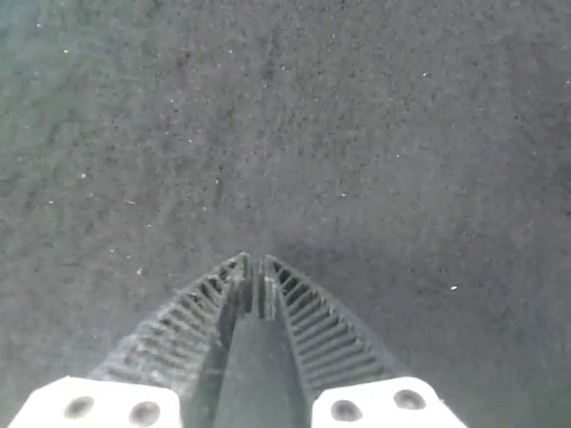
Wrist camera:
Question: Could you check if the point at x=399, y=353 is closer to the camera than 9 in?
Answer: Yes.

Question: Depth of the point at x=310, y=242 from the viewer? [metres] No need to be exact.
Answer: 0.14 m.

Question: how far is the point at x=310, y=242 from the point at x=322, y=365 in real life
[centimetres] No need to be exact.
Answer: 5 cm.

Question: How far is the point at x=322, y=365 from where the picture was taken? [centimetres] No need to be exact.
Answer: 9 cm.

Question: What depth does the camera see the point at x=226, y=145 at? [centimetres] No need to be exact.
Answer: 14 cm.

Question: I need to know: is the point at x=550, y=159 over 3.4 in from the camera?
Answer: Yes.

